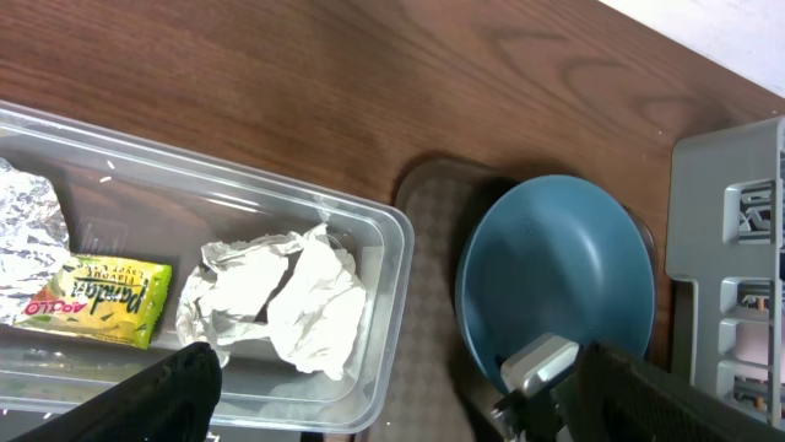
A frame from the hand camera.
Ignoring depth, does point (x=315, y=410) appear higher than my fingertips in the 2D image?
No.
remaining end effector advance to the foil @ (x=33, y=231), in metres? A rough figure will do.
Still 0.15 metres.
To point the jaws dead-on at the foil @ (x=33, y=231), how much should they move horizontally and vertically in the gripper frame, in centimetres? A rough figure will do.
The gripper should go 23 centimetres to the left and 4 centimetres down.
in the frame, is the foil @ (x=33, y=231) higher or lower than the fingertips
In the frame, the foil @ (x=33, y=231) appears higher than the fingertips.
